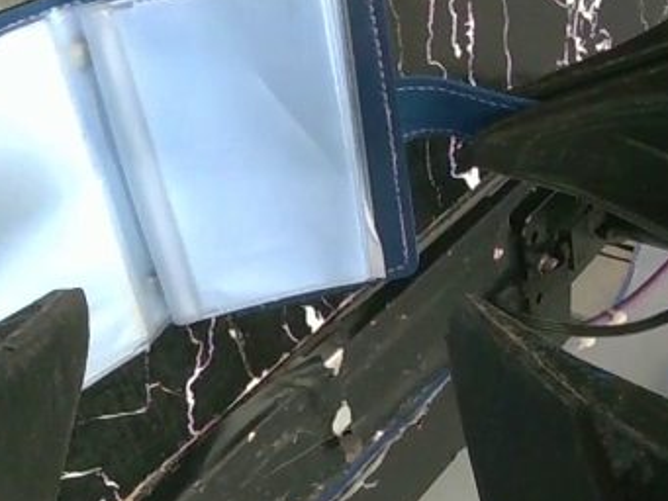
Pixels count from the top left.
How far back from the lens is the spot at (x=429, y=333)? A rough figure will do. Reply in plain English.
Depth: 36 cm.
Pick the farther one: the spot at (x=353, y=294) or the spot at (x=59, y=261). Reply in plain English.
the spot at (x=353, y=294)
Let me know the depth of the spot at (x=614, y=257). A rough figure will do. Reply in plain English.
The spot at (x=614, y=257) sits about 49 cm away.
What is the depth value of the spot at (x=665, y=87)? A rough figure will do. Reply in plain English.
Close to 18 cm.
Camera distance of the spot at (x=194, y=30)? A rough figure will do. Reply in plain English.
18 cm, roughly.
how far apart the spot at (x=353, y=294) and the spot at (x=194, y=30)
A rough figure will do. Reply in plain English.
Somewhere around 15 cm.
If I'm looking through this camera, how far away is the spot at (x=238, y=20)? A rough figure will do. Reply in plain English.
18 cm or so.
